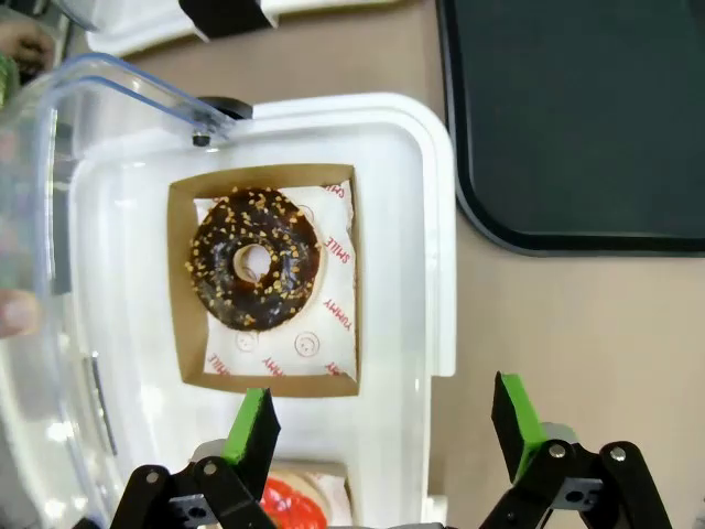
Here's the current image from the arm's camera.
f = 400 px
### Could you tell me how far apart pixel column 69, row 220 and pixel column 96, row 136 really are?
3.1 inches

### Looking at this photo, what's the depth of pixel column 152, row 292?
11.6 inches

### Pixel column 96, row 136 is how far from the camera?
11.3 inches

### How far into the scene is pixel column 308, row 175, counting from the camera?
9.9 inches

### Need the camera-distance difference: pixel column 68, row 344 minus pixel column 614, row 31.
2.0 inches

